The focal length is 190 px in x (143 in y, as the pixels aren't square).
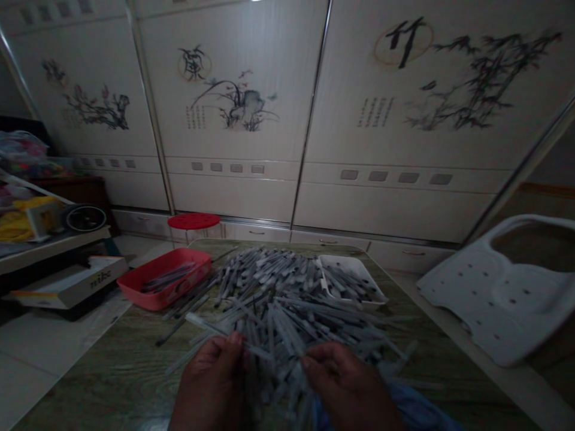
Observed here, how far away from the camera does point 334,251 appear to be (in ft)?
2.527

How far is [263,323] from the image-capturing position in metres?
0.363

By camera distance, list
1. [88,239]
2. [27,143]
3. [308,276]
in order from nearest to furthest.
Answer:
1. [308,276]
2. [88,239]
3. [27,143]

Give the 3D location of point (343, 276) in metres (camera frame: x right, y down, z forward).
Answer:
(0.142, 0.213, 0.516)

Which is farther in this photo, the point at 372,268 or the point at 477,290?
the point at 477,290

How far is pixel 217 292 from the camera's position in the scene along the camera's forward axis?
45.1 cm

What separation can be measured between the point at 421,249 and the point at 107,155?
2.412m

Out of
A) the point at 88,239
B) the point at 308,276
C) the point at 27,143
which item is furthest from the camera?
the point at 27,143

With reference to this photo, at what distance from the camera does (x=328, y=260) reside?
622mm

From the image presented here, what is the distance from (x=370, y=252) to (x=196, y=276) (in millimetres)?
1213

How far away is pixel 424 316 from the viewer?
1.553ft

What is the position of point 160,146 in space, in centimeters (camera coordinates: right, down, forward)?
(-88.4, -64.4, 124.2)

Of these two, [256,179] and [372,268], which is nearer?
[372,268]

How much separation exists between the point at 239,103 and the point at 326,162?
656mm

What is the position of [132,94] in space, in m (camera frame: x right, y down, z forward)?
(-0.943, -0.981, 1.081)

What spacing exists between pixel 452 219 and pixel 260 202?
1.149 m

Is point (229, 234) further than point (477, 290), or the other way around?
point (229, 234)

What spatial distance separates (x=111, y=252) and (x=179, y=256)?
43.51 inches

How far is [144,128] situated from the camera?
3.915 ft

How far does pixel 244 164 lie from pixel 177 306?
3.673ft

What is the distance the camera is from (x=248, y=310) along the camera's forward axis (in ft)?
1.282

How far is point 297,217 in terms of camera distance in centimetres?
134.0

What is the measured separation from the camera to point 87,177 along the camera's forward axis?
125.0 cm
